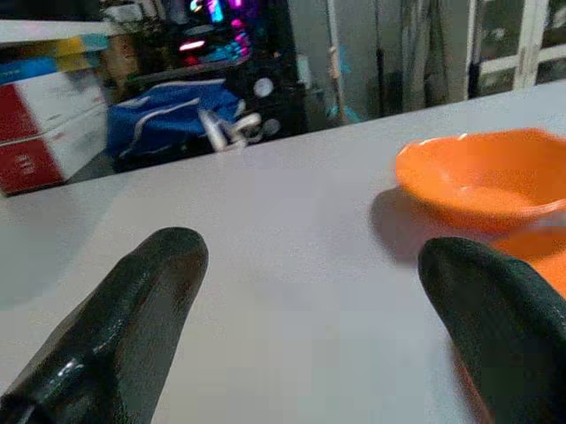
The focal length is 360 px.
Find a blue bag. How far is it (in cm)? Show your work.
Position in the image: (156, 121)
Edges: (108, 136), (231, 93)
Apparent span = √((231 − 108)² + (136 − 93)²) = 130 px
Physical span ≈ 29.4 cm
Depth = focal length × physical span / apparent span = 360 × 29.4 / 130 = 81.4 cm
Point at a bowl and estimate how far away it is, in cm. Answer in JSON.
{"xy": [490, 181], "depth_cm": 40.1}
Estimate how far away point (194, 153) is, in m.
0.78
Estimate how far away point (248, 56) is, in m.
1.07
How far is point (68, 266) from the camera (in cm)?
43.2
